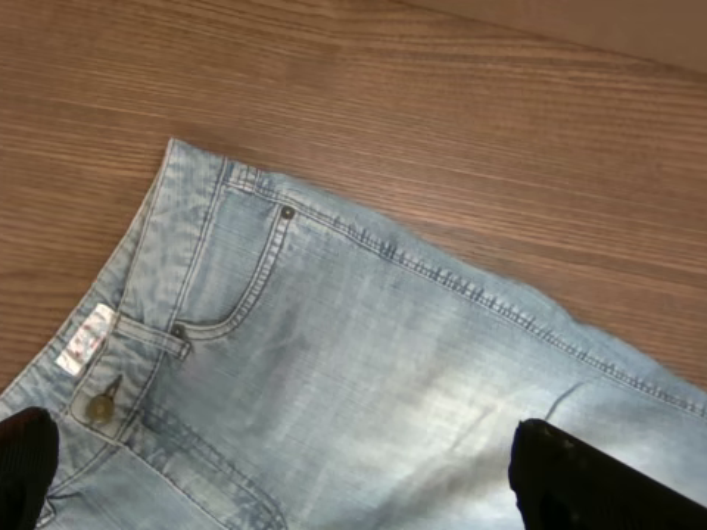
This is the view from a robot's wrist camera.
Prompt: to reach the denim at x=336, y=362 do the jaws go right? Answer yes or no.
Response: Yes

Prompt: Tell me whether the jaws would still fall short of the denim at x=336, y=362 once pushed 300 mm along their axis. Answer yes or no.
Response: No

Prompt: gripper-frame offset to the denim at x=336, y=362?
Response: 36 mm to the right, 144 mm down and 211 mm forward

